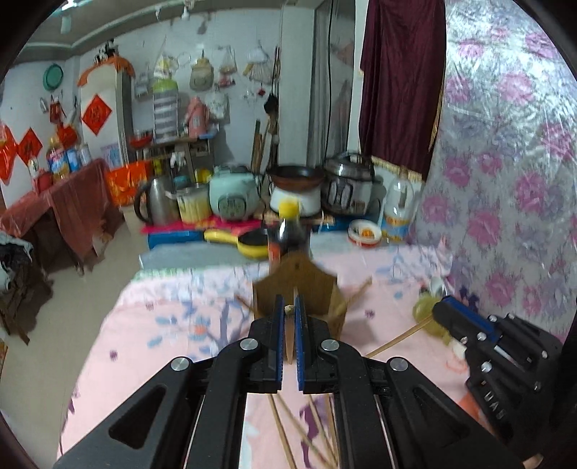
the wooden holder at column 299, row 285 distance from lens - 36.6 centimeters.
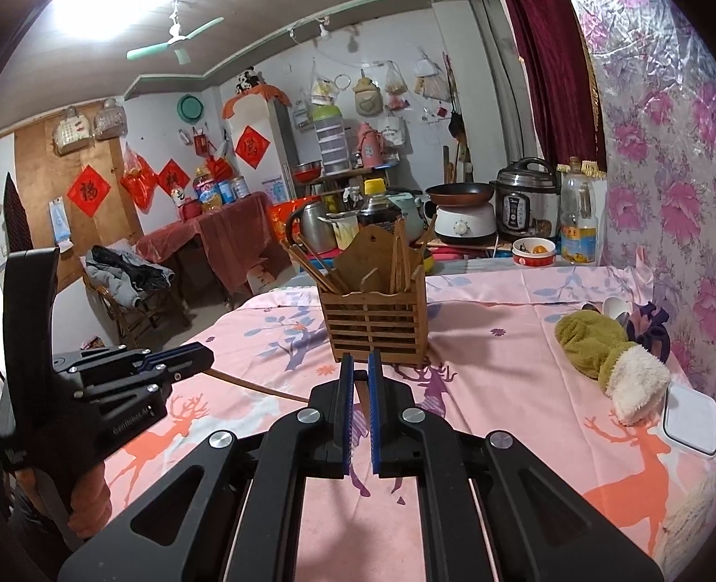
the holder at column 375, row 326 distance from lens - 39.6 centimeters.
